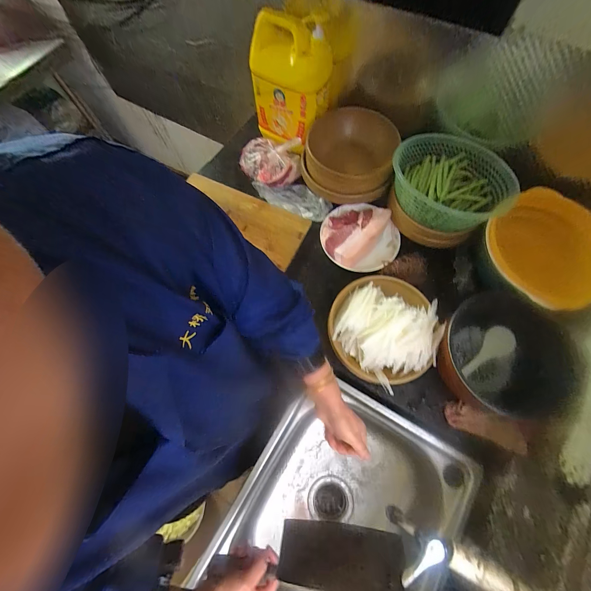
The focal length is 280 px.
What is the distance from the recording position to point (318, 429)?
0.763m

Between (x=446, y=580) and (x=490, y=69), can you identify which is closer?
(x=446, y=580)

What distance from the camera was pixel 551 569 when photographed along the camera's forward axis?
15.72 inches

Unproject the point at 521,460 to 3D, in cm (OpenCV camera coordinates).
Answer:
(43.9, 32.0, 54.2)

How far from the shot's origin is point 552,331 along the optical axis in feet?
1.916

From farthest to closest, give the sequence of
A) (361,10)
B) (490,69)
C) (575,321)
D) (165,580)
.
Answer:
(490,69) > (575,321) > (361,10) > (165,580)

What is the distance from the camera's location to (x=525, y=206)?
0.669m

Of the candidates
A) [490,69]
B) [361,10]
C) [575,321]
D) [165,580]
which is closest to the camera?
[165,580]

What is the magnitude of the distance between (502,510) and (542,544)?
0.094 metres

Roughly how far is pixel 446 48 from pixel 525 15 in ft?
0.524

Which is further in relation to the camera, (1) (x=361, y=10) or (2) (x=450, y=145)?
(2) (x=450, y=145)

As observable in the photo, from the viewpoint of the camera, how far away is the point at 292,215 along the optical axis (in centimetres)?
75.2

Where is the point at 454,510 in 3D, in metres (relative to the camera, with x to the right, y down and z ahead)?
(0.306, 0.415, 0.540)

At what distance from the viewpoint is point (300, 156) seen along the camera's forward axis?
0.808m

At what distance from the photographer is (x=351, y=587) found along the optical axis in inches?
15.28

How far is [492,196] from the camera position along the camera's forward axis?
26.21 inches

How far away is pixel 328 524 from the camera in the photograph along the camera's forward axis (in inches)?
19.25

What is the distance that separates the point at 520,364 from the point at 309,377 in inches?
19.40

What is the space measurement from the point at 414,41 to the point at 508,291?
1.878 feet

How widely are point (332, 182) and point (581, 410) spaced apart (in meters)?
0.664

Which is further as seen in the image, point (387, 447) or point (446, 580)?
point (387, 447)

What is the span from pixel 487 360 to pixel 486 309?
0.385 feet

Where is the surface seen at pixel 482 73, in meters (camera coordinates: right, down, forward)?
(0.440, -0.523, 0.659)
